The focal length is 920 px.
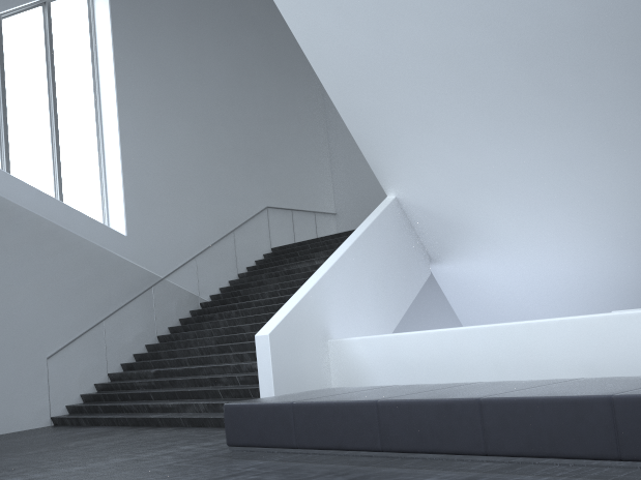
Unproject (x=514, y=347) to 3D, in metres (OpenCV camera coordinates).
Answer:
(2.42, 1.34, 11.48)

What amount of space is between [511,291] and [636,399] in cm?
1259

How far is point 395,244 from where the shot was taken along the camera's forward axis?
17.5 meters

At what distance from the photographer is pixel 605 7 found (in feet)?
35.3

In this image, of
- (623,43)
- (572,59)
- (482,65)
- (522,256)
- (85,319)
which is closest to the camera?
(623,43)

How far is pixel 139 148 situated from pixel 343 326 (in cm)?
801

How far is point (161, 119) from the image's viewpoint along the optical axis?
21252mm

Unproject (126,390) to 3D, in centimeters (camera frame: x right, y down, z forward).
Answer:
(-369, 287, 1764)

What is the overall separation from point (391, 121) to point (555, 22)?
460 centimetres

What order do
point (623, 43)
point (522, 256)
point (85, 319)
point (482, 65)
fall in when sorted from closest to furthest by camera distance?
1. point (623, 43)
2. point (482, 65)
3. point (522, 256)
4. point (85, 319)

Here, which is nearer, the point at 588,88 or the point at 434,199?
the point at 588,88

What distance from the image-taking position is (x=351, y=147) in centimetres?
2652

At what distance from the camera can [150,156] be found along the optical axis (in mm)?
20799

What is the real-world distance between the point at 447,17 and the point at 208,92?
1133 centimetres

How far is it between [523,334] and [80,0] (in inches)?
539

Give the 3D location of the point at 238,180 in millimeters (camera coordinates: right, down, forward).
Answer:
(-2081, -1519, 23390)

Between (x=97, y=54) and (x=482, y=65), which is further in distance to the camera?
(x=97, y=54)

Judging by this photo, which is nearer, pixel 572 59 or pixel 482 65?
pixel 572 59

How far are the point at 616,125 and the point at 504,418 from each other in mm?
6792

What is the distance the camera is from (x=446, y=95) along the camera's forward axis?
14.1 meters

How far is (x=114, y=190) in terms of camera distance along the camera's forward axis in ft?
65.8

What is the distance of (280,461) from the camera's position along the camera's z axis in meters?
8.96

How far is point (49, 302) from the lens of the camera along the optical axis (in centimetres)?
1787
